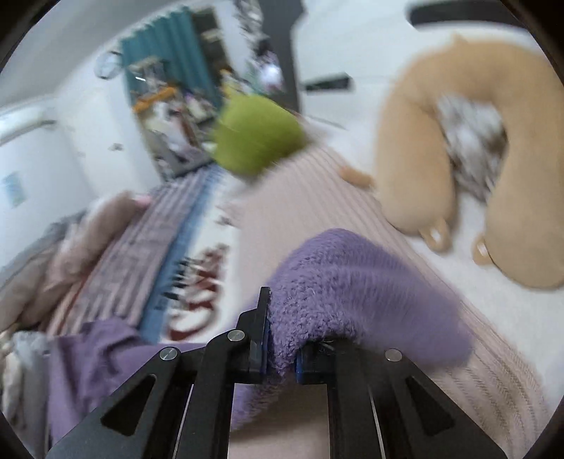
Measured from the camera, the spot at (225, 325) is 31 centimeters away.
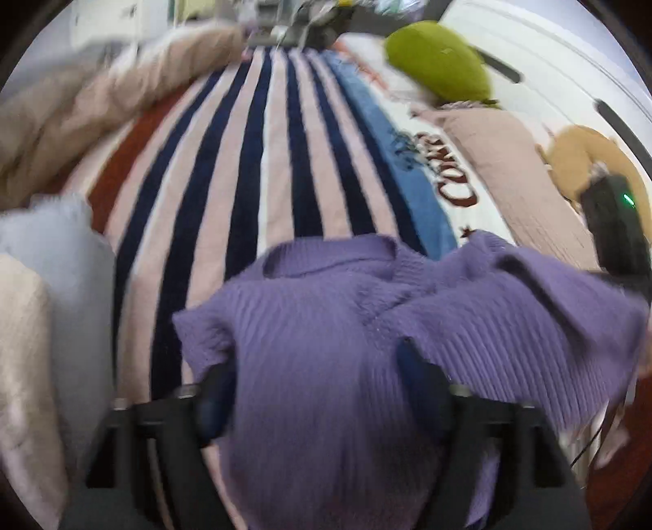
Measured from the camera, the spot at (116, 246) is 21 centimeters away.
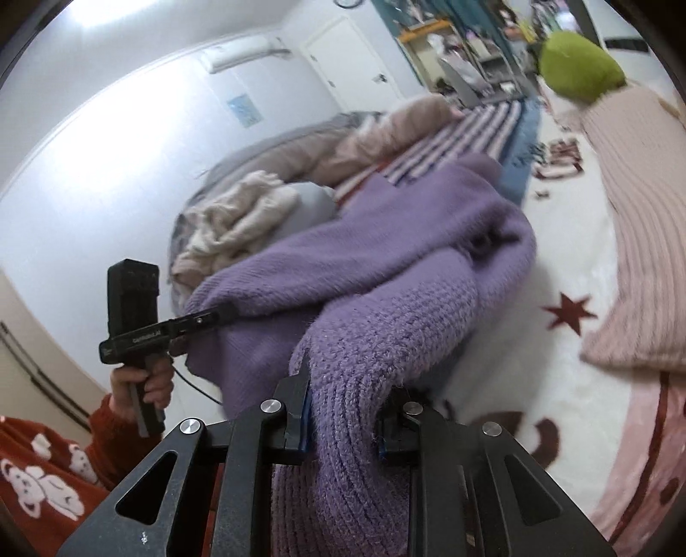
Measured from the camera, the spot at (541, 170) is 34 centimeters away.
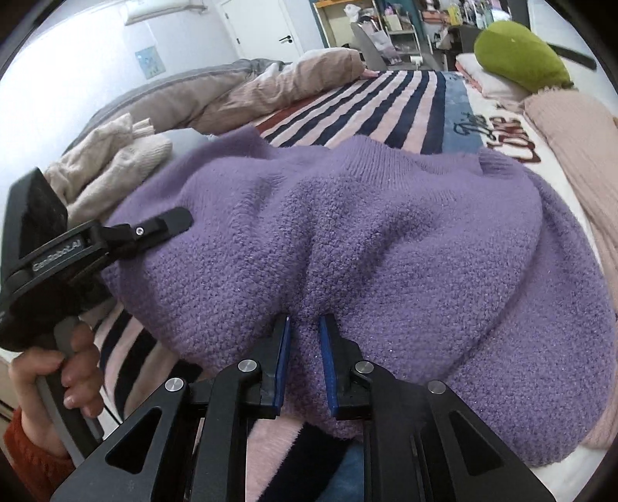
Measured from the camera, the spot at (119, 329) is 23 centimeters away.
